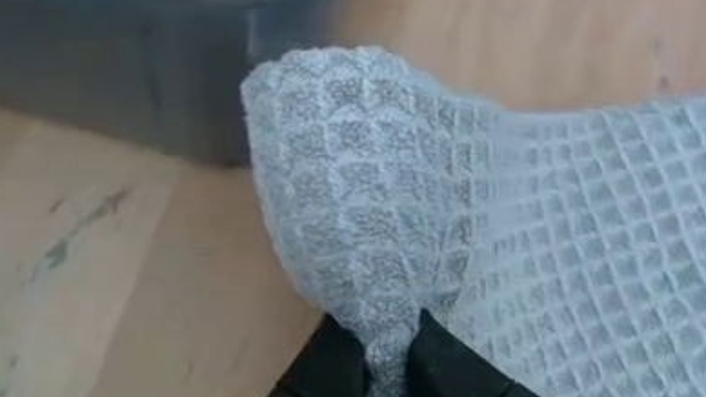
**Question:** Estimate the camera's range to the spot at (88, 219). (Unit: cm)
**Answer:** 15.8 centimetres or so.

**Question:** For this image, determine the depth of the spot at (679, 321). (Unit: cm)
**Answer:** 14.8 centimetres.

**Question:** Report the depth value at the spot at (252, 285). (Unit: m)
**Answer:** It's roughly 0.157 metres from the lens.

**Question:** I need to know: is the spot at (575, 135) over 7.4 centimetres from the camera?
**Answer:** yes

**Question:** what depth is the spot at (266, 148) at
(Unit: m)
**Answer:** 0.096 metres from the camera.

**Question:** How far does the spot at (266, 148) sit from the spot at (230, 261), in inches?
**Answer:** roughly 2.7 inches

